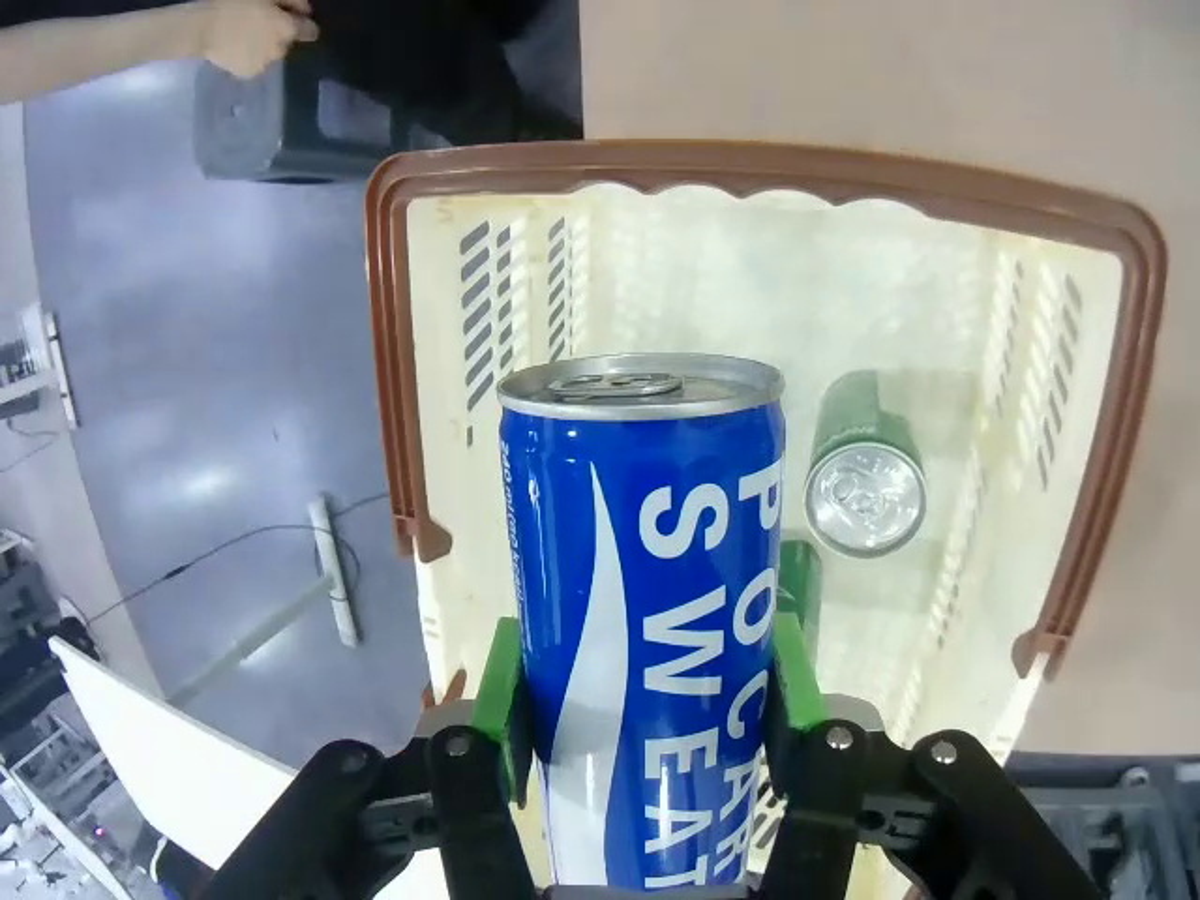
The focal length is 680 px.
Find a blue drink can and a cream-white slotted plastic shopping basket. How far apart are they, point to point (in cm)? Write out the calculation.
Blue drink can: pixel (640, 458), depth ~ 9.9 cm
Cream-white slotted plastic shopping basket: pixel (998, 299), depth ~ 32.2 cm
Difference in the image plane ~ 23.1 cm
Depth difference = 32.2 - 9.9 = 22.3 cm
Straight-line distance = sqrt(difference in the image plane**2 + depth difference**2) = sqrt(23.1**2 + 22.3**2) = 32.1 cm
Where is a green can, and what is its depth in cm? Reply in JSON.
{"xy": [865, 488], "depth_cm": 26.3}
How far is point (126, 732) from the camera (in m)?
1.021
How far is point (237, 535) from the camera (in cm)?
198.8
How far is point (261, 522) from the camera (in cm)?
191.2
